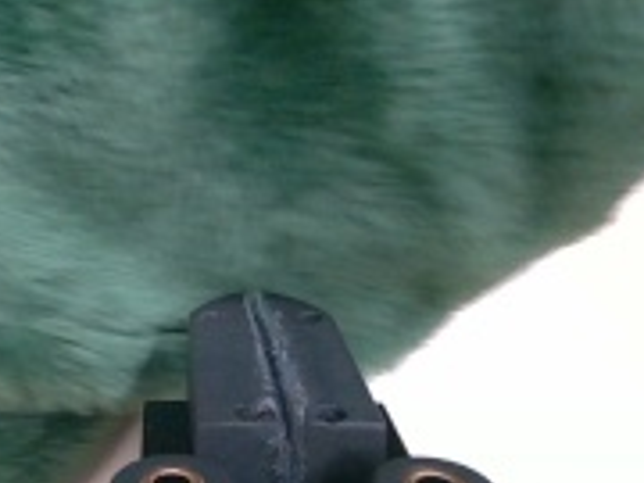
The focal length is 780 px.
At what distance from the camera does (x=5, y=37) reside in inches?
3.75

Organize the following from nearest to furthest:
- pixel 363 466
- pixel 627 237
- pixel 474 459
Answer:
pixel 363 466 < pixel 474 459 < pixel 627 237

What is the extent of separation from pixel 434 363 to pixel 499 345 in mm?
14

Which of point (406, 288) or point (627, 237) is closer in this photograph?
point (406, 288)

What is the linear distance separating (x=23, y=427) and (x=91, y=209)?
3.3cm

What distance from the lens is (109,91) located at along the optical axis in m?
0.098

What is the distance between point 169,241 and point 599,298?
0.099m

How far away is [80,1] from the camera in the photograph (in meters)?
0.096

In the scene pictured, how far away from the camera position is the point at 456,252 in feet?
0.366

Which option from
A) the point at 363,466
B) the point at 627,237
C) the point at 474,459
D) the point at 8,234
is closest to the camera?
the point at 363,466

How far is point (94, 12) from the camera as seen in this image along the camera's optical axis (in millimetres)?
96

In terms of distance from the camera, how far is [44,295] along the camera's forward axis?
101 millimetres

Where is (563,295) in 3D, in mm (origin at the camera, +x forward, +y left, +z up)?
(165, -47, -11)

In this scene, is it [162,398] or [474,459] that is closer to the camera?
[162,398]

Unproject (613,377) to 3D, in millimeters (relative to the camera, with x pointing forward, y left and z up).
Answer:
(159, -55, -27)

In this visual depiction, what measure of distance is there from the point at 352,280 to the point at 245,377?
0.87 inches

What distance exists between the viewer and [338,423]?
77 millimetres

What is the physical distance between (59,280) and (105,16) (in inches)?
1.37

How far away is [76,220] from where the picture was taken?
0.102 meters

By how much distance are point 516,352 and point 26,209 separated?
9.7 centimetres

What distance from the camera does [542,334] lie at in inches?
6.24

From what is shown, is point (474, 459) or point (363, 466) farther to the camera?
point (474, 459)

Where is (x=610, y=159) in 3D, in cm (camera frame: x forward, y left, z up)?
(10.7, -3.6, 1.0)
